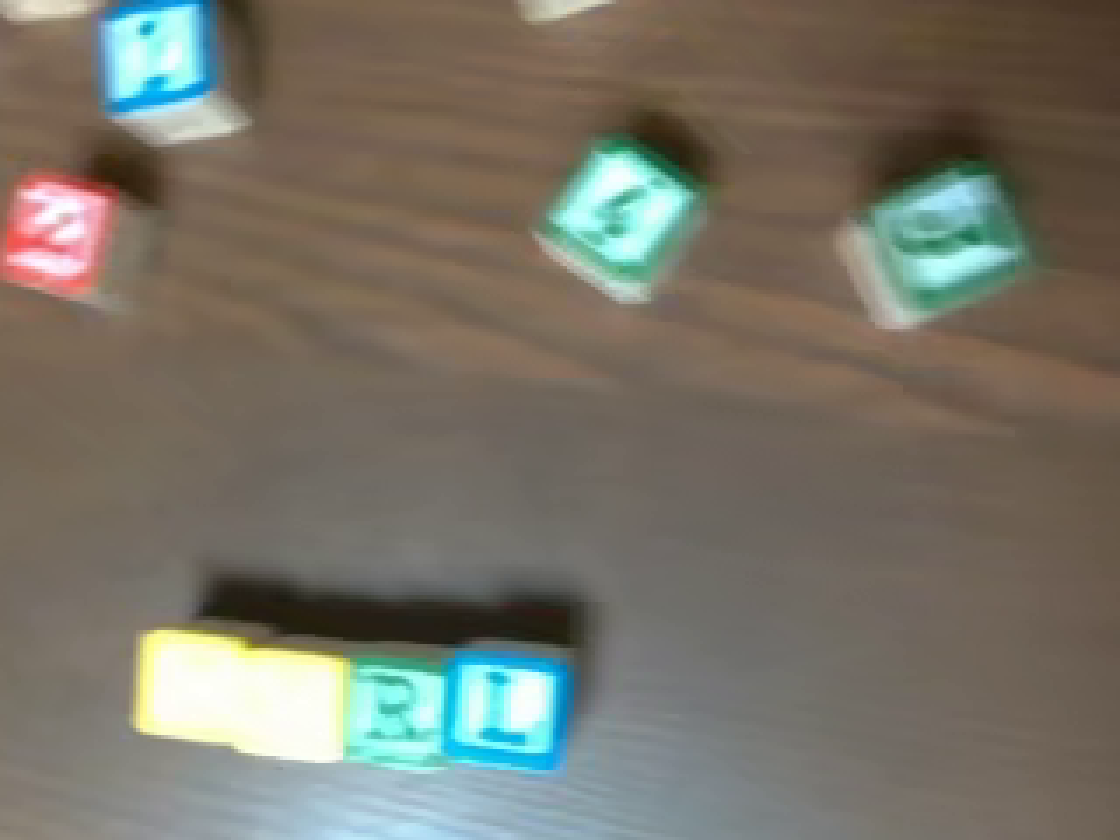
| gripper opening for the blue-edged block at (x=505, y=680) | 1.3 in |
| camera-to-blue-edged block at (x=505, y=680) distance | 12.1 in |
